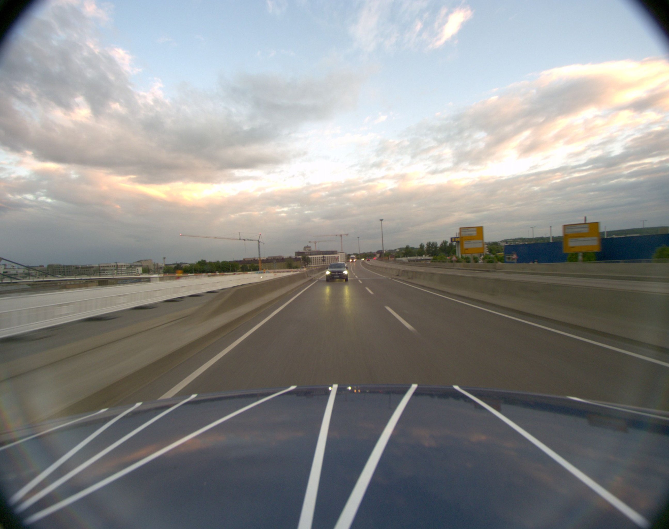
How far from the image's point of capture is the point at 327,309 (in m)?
8.63

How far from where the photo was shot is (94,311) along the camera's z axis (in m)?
7.78

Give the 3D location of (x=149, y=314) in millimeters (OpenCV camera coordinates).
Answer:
(-7409, 1880, 9358)

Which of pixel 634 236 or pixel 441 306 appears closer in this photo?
pixel 441 306

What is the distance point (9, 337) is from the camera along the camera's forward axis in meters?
5.48

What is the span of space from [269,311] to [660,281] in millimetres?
17178

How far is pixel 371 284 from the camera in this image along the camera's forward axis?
17151 millimetres

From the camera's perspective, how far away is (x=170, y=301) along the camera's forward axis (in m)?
12.1

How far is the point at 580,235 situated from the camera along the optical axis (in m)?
28.7

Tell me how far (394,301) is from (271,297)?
543 cm

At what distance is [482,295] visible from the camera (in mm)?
9283

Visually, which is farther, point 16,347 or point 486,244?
point 486,244

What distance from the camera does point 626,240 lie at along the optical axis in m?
44.7

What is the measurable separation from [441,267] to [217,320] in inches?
1336

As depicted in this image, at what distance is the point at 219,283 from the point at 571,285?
21.1 meters

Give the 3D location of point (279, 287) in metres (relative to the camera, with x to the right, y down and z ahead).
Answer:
(-3.04, 1.13, 12.81)

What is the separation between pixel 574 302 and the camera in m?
5.73

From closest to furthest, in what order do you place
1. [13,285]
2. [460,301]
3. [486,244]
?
1. [460,301]
2. [13,285]
3. [486,244]

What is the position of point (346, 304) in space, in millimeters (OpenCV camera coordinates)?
(437, 1497, 9302)

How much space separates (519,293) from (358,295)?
251 inches

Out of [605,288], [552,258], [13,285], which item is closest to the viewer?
[605,288]

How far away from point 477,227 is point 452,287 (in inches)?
910

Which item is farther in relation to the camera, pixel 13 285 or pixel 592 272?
pixel 592 272
